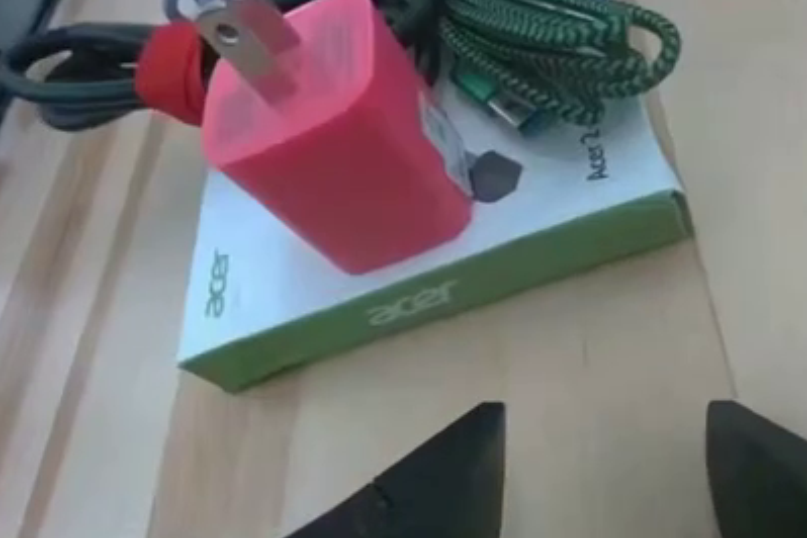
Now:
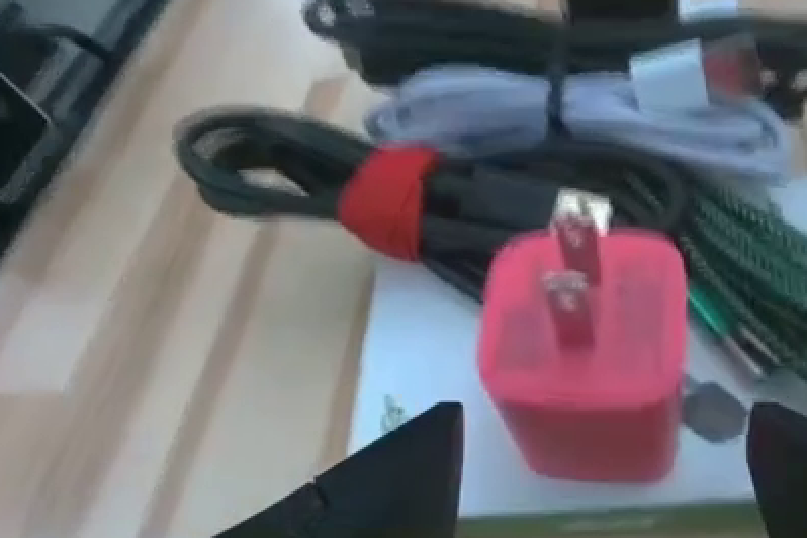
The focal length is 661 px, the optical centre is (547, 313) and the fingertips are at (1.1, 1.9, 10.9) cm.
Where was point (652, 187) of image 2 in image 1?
out of view
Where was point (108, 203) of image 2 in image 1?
[21, 179]
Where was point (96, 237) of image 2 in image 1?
[12, 210]
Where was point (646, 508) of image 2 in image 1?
[435, 272]
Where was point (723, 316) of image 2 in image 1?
[492, 88]
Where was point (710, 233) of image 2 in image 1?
[460, 8]
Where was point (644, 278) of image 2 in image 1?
[332, 24]
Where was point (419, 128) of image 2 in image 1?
[207, 0]
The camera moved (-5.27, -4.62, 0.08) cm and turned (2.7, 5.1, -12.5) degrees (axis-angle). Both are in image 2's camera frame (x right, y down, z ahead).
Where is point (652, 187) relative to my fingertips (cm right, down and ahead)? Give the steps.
In image 1: out of view, so can't triangulate
Depth by eye: about 15.4 cm
Right of the camera = (x - centre x) * depth / focal length = (652 - 547) * 15.4 / 661 = 2.4 cm
Down from the camera = (y - centre y) * depth / focal length = (187 - 313) * 15.4 / 661 = -2.9 cm
Offset = (right, down, depth) - fingertips = (2.4, -2.9, 15.4) - (1.1, 1.9, 10.9) = (1.3, -4.8, 4.5) cm
Between the fingers? no
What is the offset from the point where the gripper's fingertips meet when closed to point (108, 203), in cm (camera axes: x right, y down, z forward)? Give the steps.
In image 1: (21, 179)
Lens distortion: small
Without the rotation = (21, 179) rotated by (-2.7, -5.1, 12.5) degrees = (-32, 78)
Shift in x = -32 - 108 = -140 px
Pixels from centre = -32 - 547 = -579 px
Depth = (focal length * move right - pixels from centre * move ahead) / shift = (661 * (-5.27) - (-579) * 0.08) / (-140) = (-3483.47 - (-46.32)) / (-140) = -3437.15 / (-140) = 24.6 cm
Right of the camera: about -16.6 cm
Down from the camera: about -4.1 cm
Offset = (right, down, depth) - fingertips = (-16.6, -4.1, 24.6) - (1.1, 1.9, 10.9) = (-17.7, -6.0, 13.7) cm
Between the fingers? no
